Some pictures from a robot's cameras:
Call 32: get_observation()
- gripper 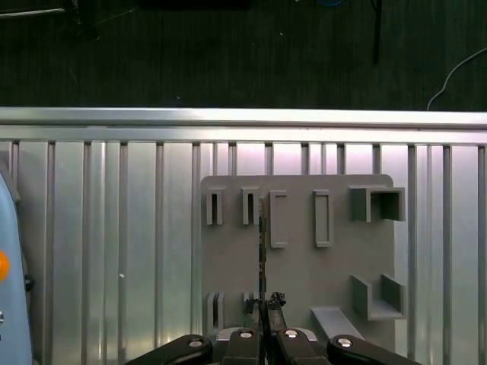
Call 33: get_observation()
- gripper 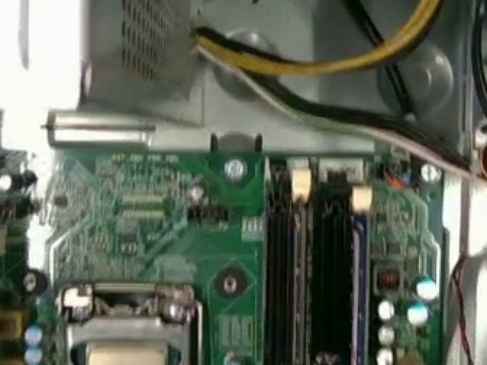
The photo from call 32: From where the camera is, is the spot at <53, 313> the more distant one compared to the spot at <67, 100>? no
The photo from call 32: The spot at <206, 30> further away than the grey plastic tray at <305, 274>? yes
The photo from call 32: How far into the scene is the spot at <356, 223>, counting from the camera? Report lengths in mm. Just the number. 323
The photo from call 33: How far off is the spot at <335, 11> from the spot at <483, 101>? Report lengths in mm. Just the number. 86
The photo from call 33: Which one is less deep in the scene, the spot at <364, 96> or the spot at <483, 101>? spot at <483, 101>
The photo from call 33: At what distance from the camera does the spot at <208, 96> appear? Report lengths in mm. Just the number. 226
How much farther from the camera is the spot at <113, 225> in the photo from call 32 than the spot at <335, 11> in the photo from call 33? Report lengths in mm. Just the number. 103
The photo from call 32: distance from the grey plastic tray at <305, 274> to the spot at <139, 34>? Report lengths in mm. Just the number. 1191
